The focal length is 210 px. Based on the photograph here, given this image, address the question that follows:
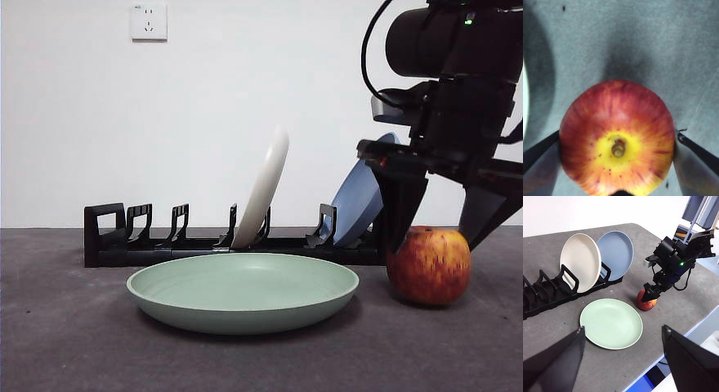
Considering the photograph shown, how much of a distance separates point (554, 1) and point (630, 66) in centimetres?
8.0

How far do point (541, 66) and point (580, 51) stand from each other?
0.115ft

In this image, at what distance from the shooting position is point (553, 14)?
17.3 cm

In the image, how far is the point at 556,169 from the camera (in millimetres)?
113

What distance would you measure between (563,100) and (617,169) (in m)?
0.092

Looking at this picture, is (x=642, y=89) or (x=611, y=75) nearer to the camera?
(x=642, y=89)

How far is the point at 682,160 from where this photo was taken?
0.362 feet

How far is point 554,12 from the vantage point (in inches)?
6.79

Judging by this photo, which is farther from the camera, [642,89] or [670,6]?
[670,6]

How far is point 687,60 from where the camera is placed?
0.170 metres

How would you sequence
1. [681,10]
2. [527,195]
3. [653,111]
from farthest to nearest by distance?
[681,10], [653,111], [527,195]

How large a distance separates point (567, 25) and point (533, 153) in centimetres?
11.3

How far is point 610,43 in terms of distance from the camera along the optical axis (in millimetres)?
172

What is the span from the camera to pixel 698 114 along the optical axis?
0.570 ft

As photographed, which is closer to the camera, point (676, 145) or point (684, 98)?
point (676, 145)

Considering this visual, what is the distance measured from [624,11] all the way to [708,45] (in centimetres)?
7.1

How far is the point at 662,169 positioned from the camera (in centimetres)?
11.3

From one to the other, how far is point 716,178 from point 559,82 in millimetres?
137

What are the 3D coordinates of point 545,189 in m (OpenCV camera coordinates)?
(-0.035, 0.043, 0.102)

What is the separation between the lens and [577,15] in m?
0.172

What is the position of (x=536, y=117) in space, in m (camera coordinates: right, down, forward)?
(-0.072, 0.016, 0.184)

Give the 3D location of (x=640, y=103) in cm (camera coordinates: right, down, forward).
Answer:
(1.0, 0.3, 11.0)

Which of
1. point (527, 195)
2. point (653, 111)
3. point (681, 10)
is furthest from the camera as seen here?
point (681, 10)
